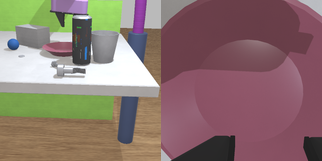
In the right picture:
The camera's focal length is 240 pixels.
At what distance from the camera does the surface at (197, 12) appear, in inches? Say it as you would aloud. six inches
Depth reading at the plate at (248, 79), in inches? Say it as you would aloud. seven inches
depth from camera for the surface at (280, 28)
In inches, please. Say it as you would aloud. six inches
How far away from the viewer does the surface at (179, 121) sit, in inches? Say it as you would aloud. seven inches
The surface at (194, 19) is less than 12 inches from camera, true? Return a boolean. true
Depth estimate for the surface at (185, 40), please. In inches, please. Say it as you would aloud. six inches
